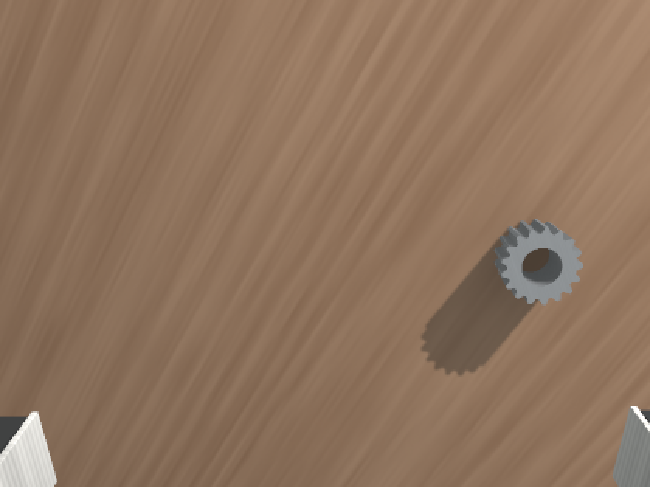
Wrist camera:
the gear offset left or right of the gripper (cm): right by 7.5
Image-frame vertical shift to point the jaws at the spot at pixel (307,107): up
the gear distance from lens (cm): 20.8
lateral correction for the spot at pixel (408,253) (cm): right by 2.8
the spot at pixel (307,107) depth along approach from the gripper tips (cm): 13.5
